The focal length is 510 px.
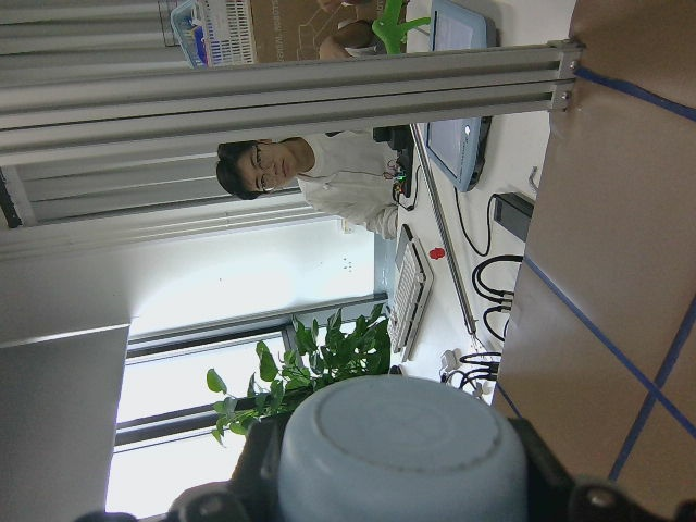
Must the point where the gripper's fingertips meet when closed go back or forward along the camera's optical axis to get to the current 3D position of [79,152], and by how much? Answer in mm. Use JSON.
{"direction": "forward", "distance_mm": 264}

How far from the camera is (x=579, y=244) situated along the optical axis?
0.555m

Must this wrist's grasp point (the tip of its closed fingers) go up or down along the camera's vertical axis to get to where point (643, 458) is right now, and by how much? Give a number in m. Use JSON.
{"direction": "down", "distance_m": 0.143}

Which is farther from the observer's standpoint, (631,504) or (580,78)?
(580,78)

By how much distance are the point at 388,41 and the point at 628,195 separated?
656 mm

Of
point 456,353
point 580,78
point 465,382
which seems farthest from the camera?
point 456,353

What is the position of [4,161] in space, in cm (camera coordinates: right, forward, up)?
(-28.5, 41.5, 8.2)

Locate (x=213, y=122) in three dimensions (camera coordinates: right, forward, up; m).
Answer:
(-0.119, 0.441, 0.121)

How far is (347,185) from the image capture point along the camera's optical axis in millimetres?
1649

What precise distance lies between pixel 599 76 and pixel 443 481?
492 millimetres

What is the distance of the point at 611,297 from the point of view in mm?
519

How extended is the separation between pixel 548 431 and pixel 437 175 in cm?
58.3

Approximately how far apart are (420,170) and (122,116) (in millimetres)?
847

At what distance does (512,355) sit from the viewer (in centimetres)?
73.9

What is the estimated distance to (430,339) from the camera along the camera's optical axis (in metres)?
1.302

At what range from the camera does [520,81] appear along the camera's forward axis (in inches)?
19.60

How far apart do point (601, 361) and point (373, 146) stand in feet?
3.726

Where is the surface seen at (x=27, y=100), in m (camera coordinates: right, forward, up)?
(-0.257, 0.401, 0.128)

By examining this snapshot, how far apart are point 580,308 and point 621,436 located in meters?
0.141

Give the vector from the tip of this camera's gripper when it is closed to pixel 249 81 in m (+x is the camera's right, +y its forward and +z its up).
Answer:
(-0.099, 0.276, 0.213)

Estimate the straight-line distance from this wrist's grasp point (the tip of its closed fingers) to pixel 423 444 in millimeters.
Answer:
54

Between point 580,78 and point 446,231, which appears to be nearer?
point 580,78

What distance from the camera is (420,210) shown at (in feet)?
4.025

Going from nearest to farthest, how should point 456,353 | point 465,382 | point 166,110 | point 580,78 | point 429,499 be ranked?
point 429,499, point 166,110, point 580,78, point 465,382, point 456,353

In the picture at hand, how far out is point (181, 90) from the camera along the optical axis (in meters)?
0.424

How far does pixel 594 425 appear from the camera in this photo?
0.581 meters

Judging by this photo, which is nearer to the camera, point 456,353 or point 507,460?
point 507,460
